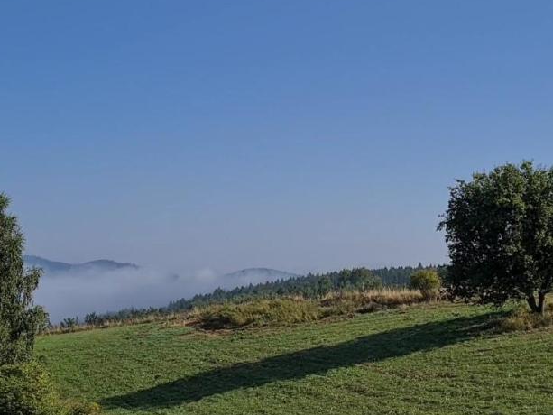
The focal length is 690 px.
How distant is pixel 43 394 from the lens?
72.8ft

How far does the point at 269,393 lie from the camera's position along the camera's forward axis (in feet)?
95.1

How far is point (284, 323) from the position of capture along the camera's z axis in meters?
49.7

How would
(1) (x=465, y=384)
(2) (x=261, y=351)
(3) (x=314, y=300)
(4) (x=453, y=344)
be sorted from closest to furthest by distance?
1. (1) (x=465, y=384)
2. (4) (x=453, y=344)
3. (2) (x=261, y=351)
4. (3) (x=314, y=300)

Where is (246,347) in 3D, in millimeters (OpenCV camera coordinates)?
(-1750, 8433, 41536)

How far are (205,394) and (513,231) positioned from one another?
17.0 m

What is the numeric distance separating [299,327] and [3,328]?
2074 centimetres

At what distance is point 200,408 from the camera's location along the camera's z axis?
2822 centimetres

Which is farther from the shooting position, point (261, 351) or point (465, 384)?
point (261, 351)

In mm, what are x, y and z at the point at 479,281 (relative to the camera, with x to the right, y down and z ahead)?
(10358, 3747, 34546)

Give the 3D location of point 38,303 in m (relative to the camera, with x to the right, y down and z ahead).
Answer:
(-11.70, 4.73, 34.54)

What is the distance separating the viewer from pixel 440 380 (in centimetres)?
2739

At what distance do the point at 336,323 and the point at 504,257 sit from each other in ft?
51.3

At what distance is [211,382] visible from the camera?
33.2 meters

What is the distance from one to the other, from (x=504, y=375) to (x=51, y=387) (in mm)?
16603

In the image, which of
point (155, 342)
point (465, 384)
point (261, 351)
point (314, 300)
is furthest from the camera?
point (314, 300)

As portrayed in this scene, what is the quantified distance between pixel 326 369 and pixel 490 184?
12.8 metres

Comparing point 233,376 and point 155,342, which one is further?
point 155,342

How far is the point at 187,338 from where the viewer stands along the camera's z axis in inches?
1923

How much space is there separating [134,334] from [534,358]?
1362 inches

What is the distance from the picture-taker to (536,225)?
34.2 metres

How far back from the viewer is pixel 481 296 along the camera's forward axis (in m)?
35.4

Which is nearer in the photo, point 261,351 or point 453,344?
point 453,344
